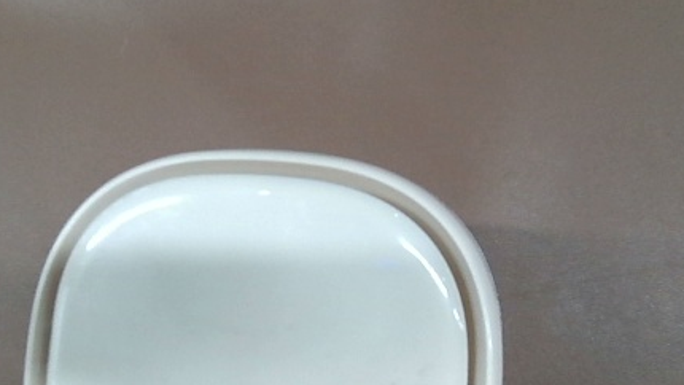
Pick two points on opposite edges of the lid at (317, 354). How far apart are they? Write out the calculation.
Real size ≈ 13.3 cm
Endpoints: (28, 364), (500, 349)
Size in pixels = sqrt((500 - 28)^2 + (364 - 349)^2) = 472 px
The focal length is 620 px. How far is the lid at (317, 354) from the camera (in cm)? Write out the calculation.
Depth = focal length * real size / size in pixels = 620 * 13.3 / 472 = 17.5 cm
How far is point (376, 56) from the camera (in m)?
0.30
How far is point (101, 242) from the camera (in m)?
0.17
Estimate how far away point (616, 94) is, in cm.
28.3
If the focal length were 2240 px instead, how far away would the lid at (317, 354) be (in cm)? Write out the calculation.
Depth = focal length * real size / size in pixels = 2240 * 13.3 / 472 = 63.1 cm
